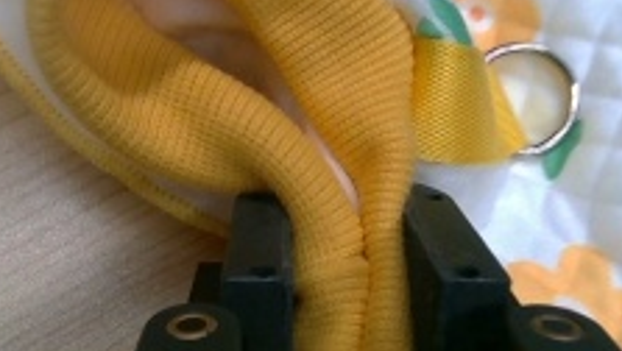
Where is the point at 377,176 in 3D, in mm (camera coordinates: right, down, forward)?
(9, 0, 88)

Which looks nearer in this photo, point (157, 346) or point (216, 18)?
point (157, 346)

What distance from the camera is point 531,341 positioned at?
66mm

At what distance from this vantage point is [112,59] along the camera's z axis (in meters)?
0.08

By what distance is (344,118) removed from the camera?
0.09 metres

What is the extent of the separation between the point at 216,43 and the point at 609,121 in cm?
8.5

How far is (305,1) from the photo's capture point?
0.08m

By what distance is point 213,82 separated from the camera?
8.2cm

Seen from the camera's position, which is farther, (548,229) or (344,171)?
(548,229)

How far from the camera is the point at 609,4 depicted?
13.2cm

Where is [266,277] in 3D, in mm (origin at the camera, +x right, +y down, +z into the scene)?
(-5, 12, 71)

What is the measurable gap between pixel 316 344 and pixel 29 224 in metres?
0.07

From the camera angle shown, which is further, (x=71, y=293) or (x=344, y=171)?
(x=71, y=293)

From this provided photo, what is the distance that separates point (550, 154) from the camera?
127mm

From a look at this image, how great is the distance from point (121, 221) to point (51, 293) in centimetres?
1.9

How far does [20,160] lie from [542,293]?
0.10 m

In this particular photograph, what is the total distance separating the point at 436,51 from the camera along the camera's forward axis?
0.09 m
